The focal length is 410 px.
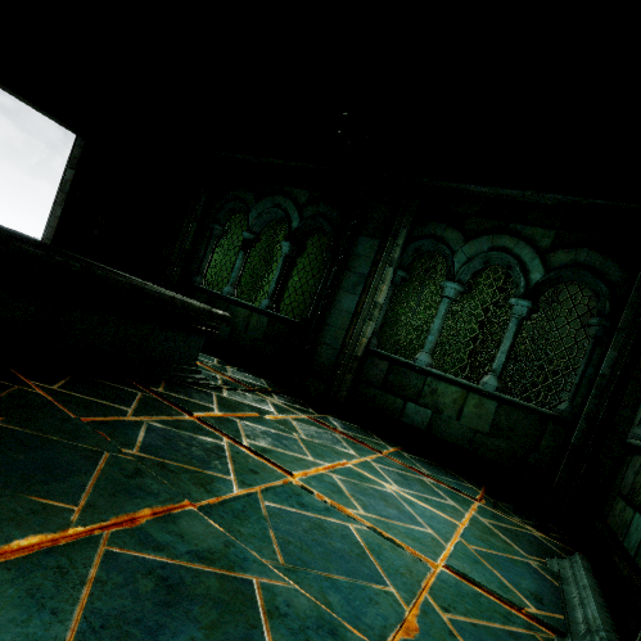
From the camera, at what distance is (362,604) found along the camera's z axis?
1.85 metres

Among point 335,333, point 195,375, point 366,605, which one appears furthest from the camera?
point 335,333

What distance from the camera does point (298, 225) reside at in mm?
7365

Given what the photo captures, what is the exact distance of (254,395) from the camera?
5684 mm

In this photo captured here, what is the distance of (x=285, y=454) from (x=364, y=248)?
378 centimetres

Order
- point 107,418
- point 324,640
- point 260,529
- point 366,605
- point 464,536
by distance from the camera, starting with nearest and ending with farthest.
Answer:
point 324,640, point 366,605, point 260,529, point 107,418, point 464,536

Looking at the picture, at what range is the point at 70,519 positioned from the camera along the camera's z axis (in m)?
1.58

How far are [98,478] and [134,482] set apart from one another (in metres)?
0.18

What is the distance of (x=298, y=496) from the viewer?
111 inches

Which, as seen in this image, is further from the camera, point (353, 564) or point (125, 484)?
point (353, 564)

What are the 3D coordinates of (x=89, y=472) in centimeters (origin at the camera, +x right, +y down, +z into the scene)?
(-118, 78, 200)

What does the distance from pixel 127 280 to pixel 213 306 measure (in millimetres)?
4069

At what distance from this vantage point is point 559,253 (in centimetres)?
547

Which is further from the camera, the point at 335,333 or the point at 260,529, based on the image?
the point at 335,333

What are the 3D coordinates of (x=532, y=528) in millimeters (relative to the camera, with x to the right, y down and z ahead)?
(2208, 2192, 4251)

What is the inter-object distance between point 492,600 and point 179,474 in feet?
6.53

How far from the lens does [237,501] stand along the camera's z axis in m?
2.40

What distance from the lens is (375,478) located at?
3861 millimetres

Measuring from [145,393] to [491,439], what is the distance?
4.29 m

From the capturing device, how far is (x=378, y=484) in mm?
3691

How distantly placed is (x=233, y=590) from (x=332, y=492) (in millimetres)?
1567

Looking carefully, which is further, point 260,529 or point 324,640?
point 260,529

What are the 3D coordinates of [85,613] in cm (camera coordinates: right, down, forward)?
(-75, 94, 122)
